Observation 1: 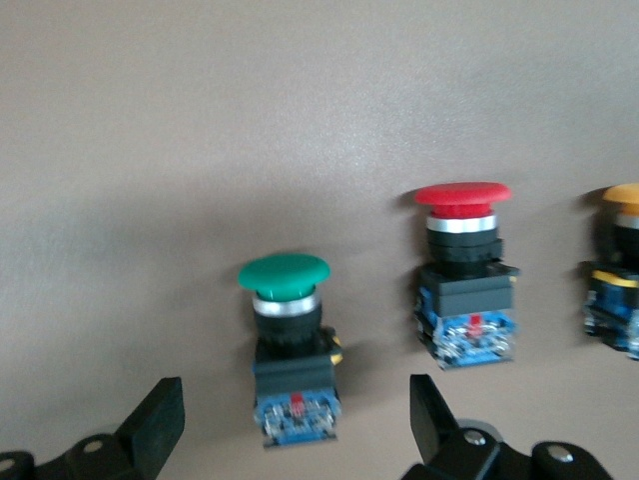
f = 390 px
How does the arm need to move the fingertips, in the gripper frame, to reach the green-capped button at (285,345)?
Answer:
0.4 cm left, 1.7 cm up and 0.2 cm back.
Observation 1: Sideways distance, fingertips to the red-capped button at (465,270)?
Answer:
For the red-capped button at (465,270): 7.0 cm right.
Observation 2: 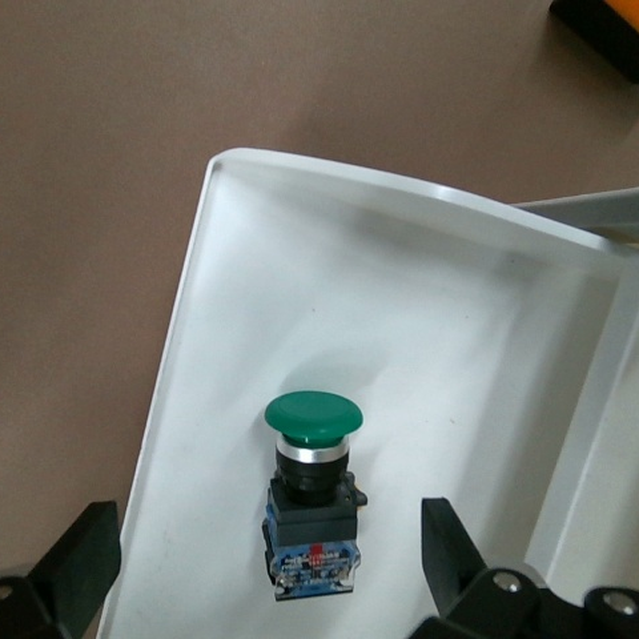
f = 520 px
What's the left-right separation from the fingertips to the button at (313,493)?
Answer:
Best guess: 1.5 cm right.
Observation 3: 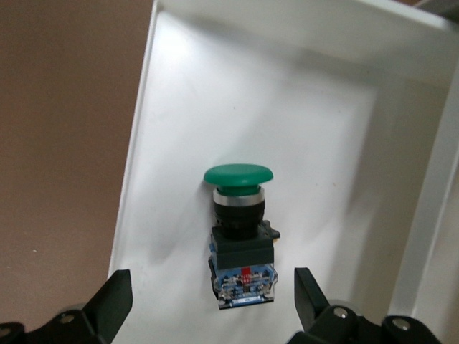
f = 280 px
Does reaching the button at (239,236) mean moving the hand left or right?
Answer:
Easy: right.
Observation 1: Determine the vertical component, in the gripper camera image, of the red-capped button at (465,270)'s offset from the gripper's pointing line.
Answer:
That's 4.8 cm up, gripper frame.
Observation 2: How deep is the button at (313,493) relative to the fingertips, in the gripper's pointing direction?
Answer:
3.1 cm forward.
